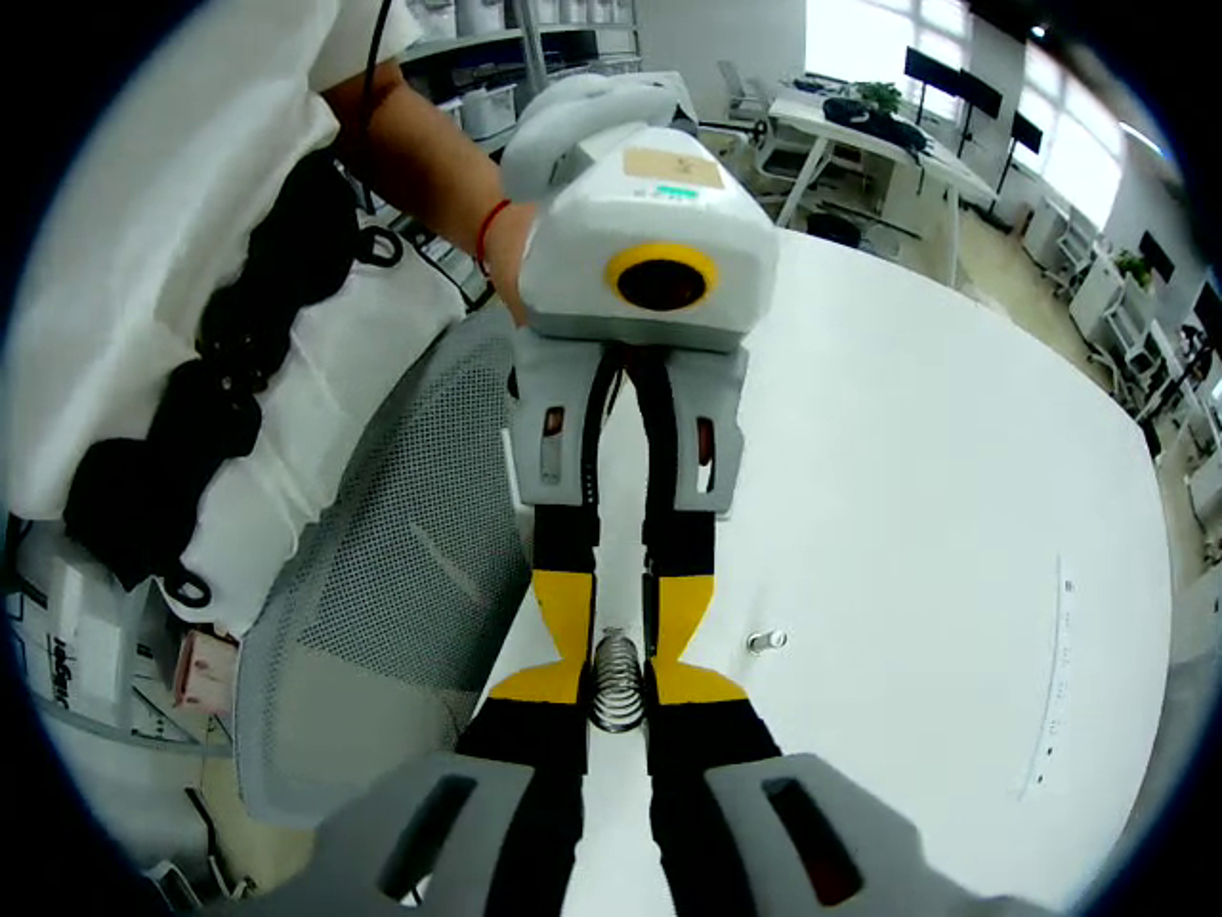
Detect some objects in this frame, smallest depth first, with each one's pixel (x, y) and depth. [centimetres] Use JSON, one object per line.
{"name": "gray mesh chair", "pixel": [375, 646], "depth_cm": 25.0}
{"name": "small metal cylinder", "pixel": [758, 642], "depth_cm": 25.6}

